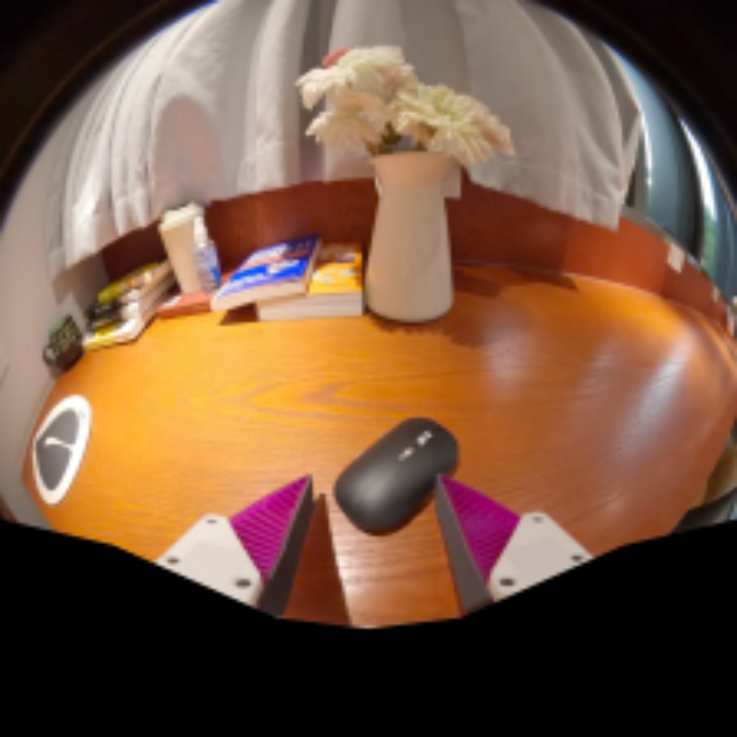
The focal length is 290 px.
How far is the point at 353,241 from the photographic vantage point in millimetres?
526

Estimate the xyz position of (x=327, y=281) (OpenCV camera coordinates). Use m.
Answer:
(-0.060, -0.123, 0.397)

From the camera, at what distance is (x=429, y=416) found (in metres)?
0.259

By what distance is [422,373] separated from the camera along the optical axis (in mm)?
303

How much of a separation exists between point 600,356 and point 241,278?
1.821ft

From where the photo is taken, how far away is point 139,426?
0.247m

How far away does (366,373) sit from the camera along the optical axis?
1.003 feet

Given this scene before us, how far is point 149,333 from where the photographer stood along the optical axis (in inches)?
15.66

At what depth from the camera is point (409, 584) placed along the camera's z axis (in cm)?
14.8

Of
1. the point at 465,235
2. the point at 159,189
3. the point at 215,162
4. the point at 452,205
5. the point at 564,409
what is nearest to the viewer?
the point at 564,409

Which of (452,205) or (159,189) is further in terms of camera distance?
(452,205)

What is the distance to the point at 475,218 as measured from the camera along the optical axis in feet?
1.598

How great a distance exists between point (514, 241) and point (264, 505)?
630mm

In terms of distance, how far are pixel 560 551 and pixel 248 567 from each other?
0.103m

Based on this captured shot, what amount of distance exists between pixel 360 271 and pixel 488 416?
281mm

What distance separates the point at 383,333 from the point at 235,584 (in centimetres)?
32.4

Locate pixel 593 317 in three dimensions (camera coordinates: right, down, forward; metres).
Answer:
(0.412, -0.092, 0.399)

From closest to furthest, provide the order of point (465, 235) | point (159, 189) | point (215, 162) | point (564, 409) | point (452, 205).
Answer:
point (564, 409) < point (159, 189) < point (215, 162) < point (452, 205) < point (465, 235)

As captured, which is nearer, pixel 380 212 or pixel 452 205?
pixel 380 212

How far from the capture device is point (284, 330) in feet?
1.228

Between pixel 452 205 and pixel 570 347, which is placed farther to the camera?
pixel 452 205

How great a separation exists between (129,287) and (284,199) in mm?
347

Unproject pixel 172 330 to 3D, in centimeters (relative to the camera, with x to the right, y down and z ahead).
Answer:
(-32.9, -6.2, 39.7)
